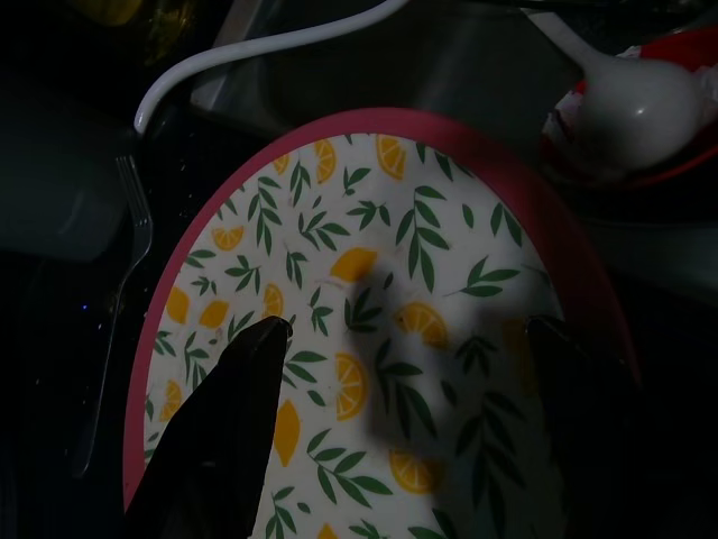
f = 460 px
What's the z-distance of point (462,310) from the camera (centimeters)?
About 13 cm from the camera.

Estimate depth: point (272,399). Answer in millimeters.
That's 99 mm.

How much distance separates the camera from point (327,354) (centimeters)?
16 cm, roughly.

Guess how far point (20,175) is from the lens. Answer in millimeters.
Maybe 259 mm.

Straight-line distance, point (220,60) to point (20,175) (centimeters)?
That's roughly 13 cm.

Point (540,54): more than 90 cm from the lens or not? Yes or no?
No

